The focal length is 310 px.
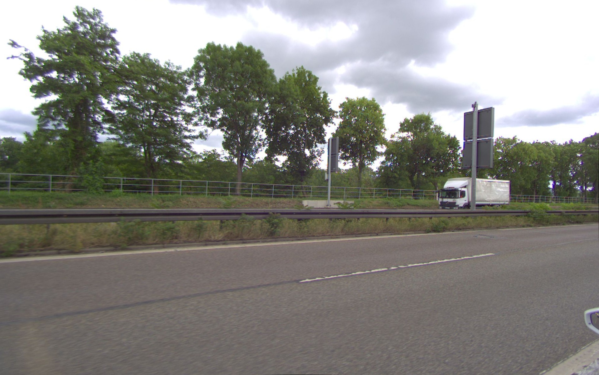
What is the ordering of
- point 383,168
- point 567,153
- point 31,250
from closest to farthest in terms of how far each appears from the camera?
point 31,250 → point 383,168 → point 567,153

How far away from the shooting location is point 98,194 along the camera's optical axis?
2111 cm

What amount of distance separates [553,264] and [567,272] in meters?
0.63

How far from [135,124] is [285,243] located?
1033 inches

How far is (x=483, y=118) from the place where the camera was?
16.4m

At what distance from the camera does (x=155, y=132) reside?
25.3 m

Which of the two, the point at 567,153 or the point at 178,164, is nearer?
the point at 178,164

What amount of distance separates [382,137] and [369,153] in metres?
2.59

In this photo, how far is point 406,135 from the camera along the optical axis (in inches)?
1718

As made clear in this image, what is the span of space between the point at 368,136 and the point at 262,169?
1400 centimetres

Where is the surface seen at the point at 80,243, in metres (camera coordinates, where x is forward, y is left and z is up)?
(6.77, 4.89, -1.15)

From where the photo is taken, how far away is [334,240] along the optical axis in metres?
9.23

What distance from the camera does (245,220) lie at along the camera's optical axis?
30.0 feet

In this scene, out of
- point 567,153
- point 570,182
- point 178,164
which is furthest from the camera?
point 570,182

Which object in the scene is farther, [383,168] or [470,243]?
[383,168]

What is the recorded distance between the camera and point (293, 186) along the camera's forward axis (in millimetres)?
34978

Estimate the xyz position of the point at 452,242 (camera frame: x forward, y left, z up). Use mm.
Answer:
(9557, -4678, -1559)

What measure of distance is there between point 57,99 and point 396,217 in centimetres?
2613

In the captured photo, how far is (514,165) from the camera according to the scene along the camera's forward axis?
53.3 meters

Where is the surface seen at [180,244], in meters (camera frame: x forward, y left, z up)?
(7.75, 3.06, -1.33)

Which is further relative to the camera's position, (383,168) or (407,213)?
(383,168)

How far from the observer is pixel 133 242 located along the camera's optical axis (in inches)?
291

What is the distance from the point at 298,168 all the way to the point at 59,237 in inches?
1186
